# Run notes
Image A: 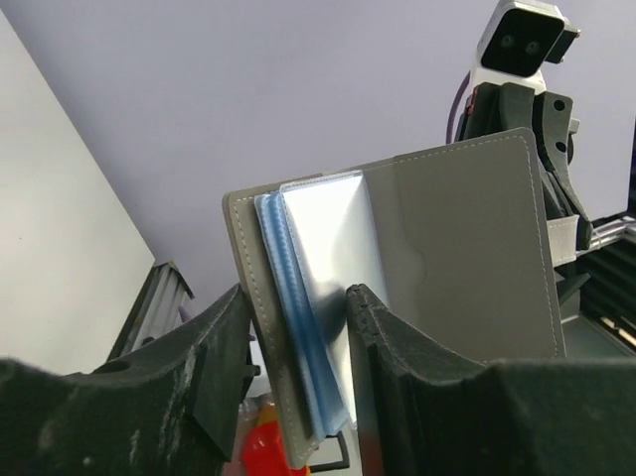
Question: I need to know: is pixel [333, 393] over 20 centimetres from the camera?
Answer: No

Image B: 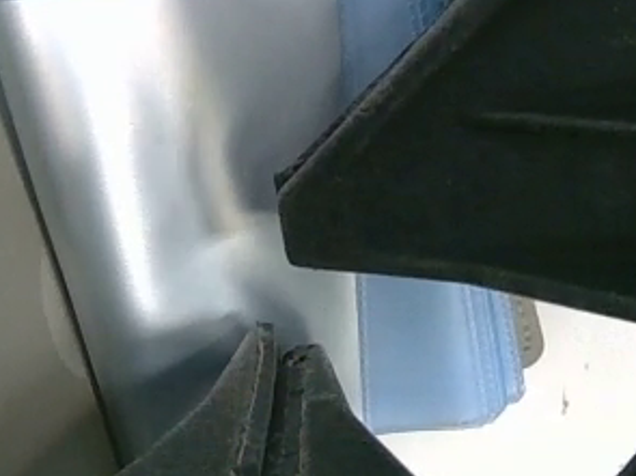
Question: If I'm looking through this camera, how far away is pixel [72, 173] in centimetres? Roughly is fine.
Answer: 13 centimetres

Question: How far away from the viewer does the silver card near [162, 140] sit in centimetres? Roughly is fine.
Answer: 13 centimetres

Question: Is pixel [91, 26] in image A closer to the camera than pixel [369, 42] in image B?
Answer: No

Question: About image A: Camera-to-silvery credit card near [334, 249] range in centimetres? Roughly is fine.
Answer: 14 centimetres

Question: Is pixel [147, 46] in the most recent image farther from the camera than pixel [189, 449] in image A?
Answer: Yes

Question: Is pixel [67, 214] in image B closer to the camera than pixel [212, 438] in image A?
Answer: No

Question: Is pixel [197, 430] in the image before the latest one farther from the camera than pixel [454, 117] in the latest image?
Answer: No

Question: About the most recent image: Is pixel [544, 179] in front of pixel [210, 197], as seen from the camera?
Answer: Yes

